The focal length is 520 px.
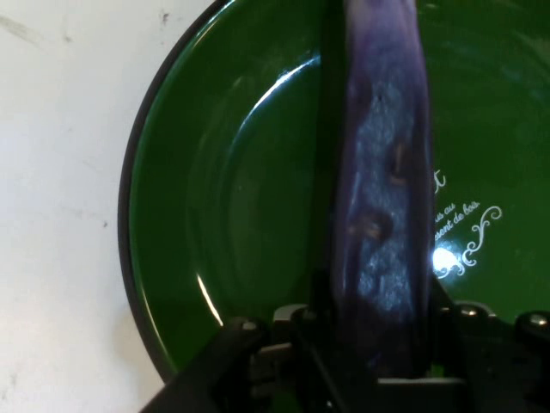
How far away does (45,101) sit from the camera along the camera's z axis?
0.787ft

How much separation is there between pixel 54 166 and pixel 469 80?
18.6cm

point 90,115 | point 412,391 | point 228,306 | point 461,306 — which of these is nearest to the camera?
point 412,391

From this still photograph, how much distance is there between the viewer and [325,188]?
22.2cm

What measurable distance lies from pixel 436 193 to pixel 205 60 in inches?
4.32

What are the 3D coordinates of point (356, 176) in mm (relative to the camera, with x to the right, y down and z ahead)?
(24, -9, 158)

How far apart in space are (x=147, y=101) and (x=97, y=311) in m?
0.092

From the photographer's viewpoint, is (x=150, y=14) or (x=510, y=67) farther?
(x=150, y=14)

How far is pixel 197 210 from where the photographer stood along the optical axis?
0.217m

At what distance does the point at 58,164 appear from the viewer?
0.770ft

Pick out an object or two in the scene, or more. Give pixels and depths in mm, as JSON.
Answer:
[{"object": "green plate", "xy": [232, 206], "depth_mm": 220}, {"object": "long purple eggplant", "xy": [384, 197], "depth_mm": 156}]

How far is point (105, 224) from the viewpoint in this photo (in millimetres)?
229

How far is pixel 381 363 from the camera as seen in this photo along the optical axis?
14.9cm

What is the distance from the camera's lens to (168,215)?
0.209 meters

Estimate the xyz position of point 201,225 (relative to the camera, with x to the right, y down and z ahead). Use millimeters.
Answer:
(-31, 8, 217)

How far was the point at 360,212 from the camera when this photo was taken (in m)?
0.156

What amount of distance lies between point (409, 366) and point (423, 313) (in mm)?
15

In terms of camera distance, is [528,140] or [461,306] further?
[528,140]
